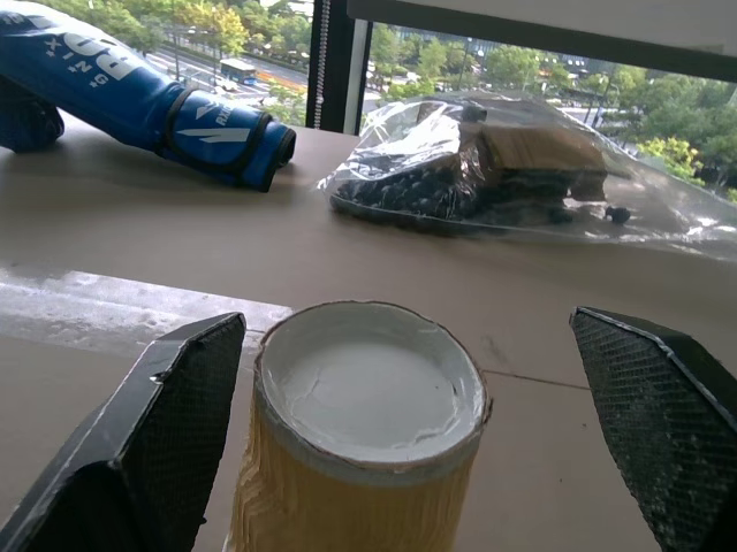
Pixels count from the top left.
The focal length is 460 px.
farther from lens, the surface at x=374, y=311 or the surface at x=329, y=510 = the surface at x=374, y=311
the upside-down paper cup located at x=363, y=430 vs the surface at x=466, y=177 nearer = the upside-down paper cup located at x=363, y=430
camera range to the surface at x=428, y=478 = 7.9 cm
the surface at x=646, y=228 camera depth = 34.5 cm
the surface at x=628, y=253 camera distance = 32.8 cm
